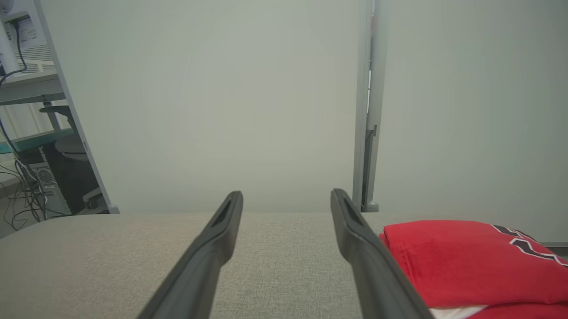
measured depth of the surface at (187, 85) (meters):
0.671
the surface at (241, 123) distance to camera (meters):
0.695
shallower of the surface at (91, 220) and the surface at (135, 138):
surface at (91, 220)
the surface at (188, 286) distance to camera (meters):
0.059
the surface at (435, 285)/the surface at (37, 174) farther from lens:
surface at (37, 174)
distance from the surface at (37, 174) to the surface at (188, 286) (meters):
1.537
